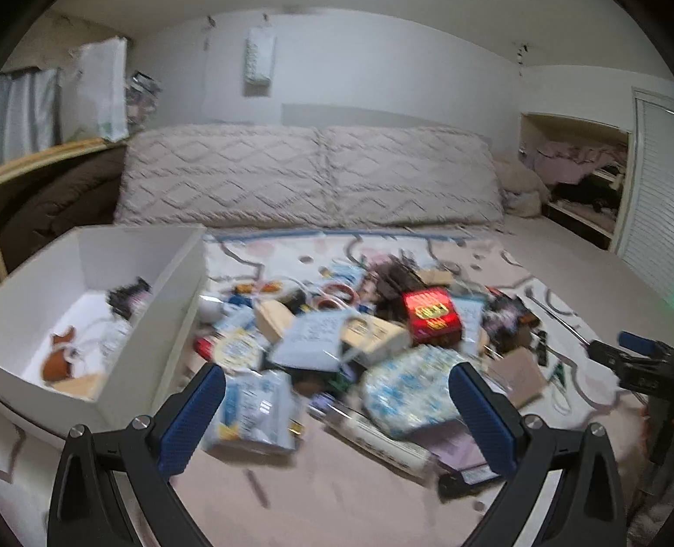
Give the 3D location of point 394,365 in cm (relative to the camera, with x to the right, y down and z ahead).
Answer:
(5.2, 8.2, 22.6)

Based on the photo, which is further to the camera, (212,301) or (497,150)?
(497,150)

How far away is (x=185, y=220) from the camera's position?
0.623 meters

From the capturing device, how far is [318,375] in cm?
25.4

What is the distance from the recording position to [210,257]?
48.3 cm

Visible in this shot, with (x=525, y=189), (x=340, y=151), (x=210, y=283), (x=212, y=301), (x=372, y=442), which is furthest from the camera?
(x=525, y=189)

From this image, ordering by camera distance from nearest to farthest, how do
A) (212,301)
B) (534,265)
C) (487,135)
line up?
(212,301)
(534,265)
(487,135)

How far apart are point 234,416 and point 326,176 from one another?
0.746 meters

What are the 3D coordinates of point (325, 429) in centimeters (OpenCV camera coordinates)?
(-1.0, 13.9, 21.0)

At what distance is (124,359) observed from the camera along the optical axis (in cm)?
12.7

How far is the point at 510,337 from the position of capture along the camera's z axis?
0.924ft

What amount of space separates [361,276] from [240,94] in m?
1.120

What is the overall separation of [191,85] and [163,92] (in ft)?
0.520

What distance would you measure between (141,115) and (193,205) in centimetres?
51.5

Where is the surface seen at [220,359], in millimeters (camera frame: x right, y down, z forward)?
(-115, 84, 237)

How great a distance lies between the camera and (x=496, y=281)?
0.482 m

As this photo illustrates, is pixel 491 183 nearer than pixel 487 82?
Yes

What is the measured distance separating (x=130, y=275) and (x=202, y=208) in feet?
1.123

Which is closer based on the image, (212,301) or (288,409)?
(288,409)

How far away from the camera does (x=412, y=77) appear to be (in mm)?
1036

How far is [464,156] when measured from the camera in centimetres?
85.0

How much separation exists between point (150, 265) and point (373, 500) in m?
0.421

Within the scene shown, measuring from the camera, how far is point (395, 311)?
1.137 ft
